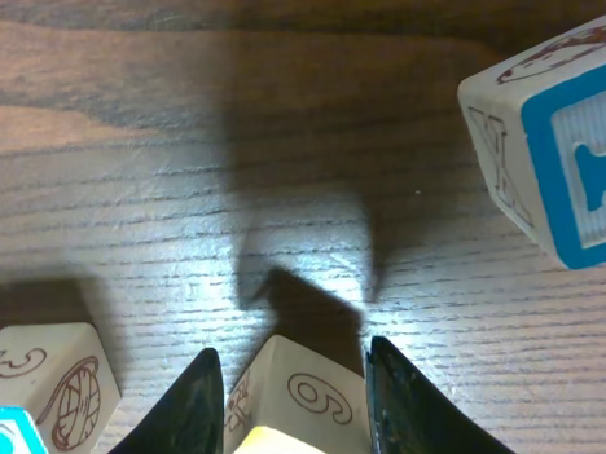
Question: Between pixel (481, 155) and pixel (346, 348), which is at greater depth? Reply in plain English.
Answer: Pixel (346, 348) is farther.

Question: Please report the distance between the lens and pixel (497, 373). (in cm) Round it. Reply in plain English.
Answer: Close to 11 cm.

Question: Need to know if pixel (115, 233) is further from the camera than pixel (157, 431). Yes or no?
Answer: Yes.

Question: Estimate how far from the lens pixel (258, 106) is. (in cm) Round it. Reply in plain English.
Answer: Approximately 9 cm.

